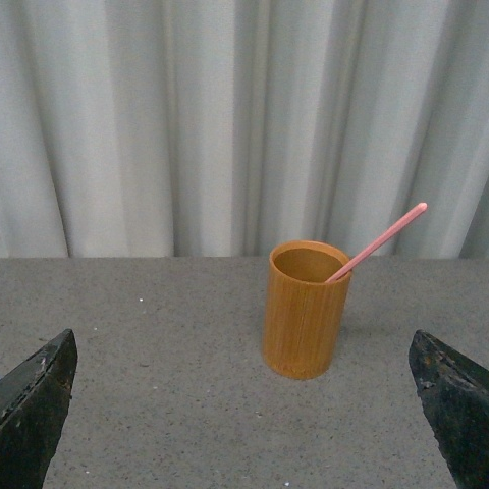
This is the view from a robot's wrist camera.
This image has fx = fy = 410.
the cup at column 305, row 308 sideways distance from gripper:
Right by 8.9 cm
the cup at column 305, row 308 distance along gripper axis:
23.1 cm
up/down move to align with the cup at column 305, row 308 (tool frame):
Down by 17.2 cm
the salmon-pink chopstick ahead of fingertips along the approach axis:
22.1 cm
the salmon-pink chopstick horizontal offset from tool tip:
Right by 16.6 cm
